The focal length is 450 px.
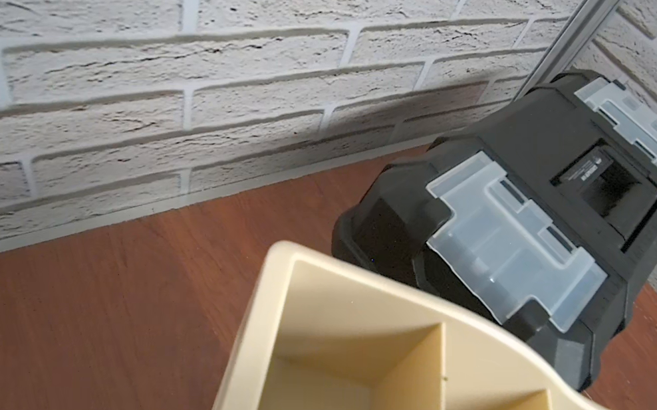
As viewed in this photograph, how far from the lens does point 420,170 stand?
321mm

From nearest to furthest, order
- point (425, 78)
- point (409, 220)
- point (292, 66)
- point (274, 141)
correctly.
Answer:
point (409, 220) < point (292, 66) < point (274, 141) < point (425, 78)

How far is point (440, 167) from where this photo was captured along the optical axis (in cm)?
32.9

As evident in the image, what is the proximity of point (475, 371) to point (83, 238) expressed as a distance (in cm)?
36.8

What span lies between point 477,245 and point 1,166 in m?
0.365

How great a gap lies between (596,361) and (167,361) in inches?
12.76

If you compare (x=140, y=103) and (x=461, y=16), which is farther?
(x=461, y=16)

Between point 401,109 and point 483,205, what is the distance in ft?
1.012

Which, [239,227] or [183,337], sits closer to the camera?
[183,337]

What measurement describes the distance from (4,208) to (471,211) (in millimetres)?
381

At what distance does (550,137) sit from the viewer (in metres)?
0.400

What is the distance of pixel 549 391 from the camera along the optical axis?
0.555 feet

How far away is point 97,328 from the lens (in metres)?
0.366

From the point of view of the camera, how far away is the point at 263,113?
0.476m

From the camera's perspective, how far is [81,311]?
371 mm

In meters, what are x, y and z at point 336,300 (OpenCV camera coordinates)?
(0.003, 0.033, 0.158)

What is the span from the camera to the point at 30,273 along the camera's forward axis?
378 mm

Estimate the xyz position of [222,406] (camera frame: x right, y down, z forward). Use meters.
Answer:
(-0.028, 0.051, 0.117)

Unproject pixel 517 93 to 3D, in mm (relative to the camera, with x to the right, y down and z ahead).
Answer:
(315, -170, 756)

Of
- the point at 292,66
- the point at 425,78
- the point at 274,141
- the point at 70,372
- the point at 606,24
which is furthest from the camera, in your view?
the point at 606,24

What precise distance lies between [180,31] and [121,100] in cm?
7.3

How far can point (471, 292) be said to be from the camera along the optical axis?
0.960 feet

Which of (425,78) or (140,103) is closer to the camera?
(140,103)
